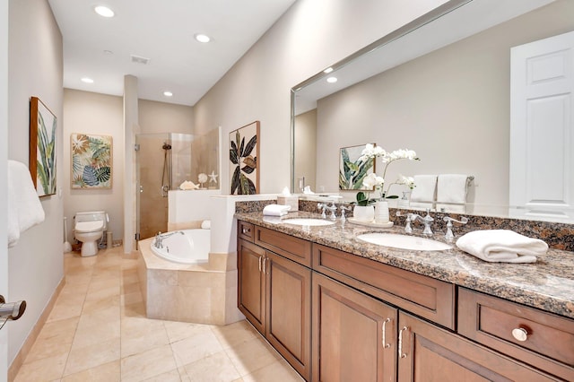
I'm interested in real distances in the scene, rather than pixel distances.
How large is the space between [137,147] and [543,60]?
14.7ft

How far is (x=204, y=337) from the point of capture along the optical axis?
199cm

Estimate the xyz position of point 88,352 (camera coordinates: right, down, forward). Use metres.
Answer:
(-1.34, 1.09, 1.79)

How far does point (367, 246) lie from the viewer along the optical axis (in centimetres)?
106

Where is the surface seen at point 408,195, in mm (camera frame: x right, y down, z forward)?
(700, 23, 1528)

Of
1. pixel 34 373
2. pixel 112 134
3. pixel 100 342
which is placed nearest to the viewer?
pixel 34 373

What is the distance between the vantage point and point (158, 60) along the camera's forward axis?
3434 mm

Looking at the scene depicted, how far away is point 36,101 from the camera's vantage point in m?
1.95

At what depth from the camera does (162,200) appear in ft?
13.3

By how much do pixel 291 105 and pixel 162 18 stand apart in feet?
5.04

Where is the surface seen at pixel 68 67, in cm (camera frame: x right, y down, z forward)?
(-302, -171, 367)

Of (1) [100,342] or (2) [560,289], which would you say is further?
(1) [100,342]

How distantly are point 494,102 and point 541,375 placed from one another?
1023 millimetres

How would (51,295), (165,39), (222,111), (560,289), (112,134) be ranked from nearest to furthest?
1. (560,289)
2. (51,295)
3. (165,39)
4. (222,111)
5. (112,134)

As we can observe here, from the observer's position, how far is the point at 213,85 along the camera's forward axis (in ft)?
13.9

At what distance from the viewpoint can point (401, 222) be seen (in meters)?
1.55

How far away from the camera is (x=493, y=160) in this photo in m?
1.16

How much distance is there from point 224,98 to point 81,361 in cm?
326

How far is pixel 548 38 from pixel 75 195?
573 cm

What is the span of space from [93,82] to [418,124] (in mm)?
4790

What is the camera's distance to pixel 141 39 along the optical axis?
294 cm

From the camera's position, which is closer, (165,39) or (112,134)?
(165,39)
